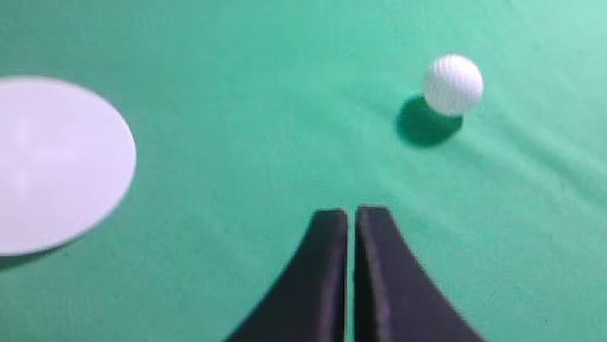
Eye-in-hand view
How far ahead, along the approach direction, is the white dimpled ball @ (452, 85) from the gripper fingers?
0.279 m
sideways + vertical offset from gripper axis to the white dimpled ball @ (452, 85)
0.065 m right; 0.070 m down
